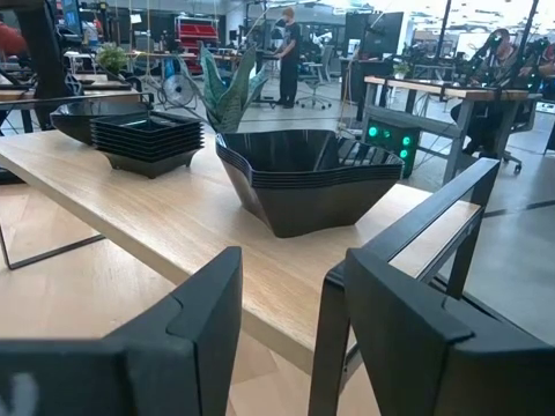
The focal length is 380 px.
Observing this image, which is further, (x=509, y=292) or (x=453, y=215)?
(x=509, y=292)

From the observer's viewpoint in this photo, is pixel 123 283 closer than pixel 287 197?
No

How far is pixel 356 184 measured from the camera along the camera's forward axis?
0.660ft

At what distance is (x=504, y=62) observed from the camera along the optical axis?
2.70m

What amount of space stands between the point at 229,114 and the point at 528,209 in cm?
320.6

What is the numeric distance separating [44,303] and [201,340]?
1.181 feet

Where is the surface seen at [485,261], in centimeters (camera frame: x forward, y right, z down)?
(235.7, 125.9, 32.7)

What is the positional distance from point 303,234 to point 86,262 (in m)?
0.30

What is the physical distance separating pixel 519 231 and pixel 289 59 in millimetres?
2663

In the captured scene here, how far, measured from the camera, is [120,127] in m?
0.30

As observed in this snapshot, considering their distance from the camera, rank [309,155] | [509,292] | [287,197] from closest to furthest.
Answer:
[287,197] < [309,155] < [509,292]

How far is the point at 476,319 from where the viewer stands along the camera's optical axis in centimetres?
6.7

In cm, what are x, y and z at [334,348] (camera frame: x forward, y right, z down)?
(13.1, 1.9, 4.8)

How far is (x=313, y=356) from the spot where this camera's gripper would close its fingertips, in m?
0.05

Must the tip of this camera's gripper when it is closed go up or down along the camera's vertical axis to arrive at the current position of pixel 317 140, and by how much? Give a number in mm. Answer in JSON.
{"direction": "up", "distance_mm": 68}

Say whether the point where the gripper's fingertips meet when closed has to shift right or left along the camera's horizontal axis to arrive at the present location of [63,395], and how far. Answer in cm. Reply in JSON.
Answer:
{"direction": "left", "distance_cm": 2.4}

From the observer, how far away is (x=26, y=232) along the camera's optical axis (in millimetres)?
477

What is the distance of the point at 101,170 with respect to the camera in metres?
0.30

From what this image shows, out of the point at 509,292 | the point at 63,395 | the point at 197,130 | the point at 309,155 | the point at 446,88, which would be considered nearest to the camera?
the point at 63,395

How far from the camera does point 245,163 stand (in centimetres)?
19.8

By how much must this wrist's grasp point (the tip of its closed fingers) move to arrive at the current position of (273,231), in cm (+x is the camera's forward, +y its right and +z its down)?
(10.4, -0.7, -0.5)

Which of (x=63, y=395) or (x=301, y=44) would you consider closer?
(x=63, y=395)

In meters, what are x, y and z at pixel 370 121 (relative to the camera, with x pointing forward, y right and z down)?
(3.385, 0.816, -0.762)

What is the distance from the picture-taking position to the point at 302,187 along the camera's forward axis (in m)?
0.19

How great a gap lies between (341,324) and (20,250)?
0.45 m

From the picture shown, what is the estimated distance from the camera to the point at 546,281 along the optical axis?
7.211ft

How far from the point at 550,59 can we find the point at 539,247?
1.61 m
